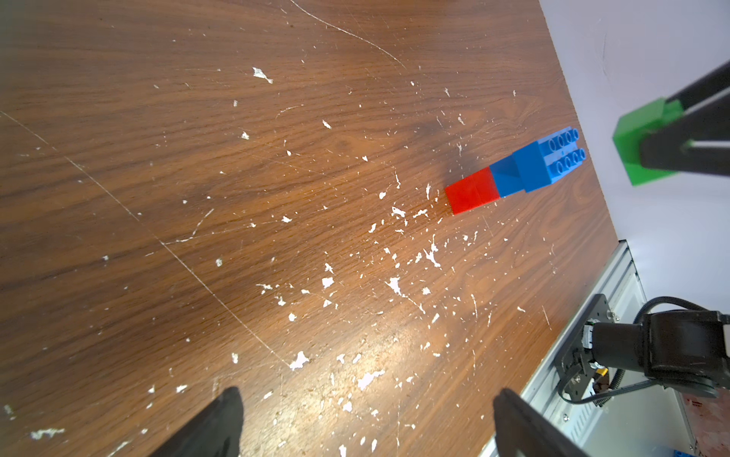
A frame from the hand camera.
Nearer to camera: the spot at pixel (132,431), or the spot at pixel (592,294)? Answer: the spot at pixel (132,431)
For my depth test, please say which of the spot at pixel (335,47) and the spot at pixel (345,313) is the farther object. Answer: the spot at pixel (335,47)
Find the distance between the spot at pixel (335,184) and the camera. Answer: ~229 millimetres
What is the distance between the spot at pixel (335,184) and the spot at pixel (319,281), measured point to point? Answer: ~81 millimetres
Estimate how far from the lens the spot at pixel (319,281) is. Answer: ~208 millimetres
Could you tell me how far apart the spot at pixel (132,431) and the spot at pixel (358,416) really are? Answer: ~145 millimetres
Check whether the distance from the camera to the spot at pixel (358,416) is below 100 millimetres. Write 1 for yes and 0 for no. Answer: 0
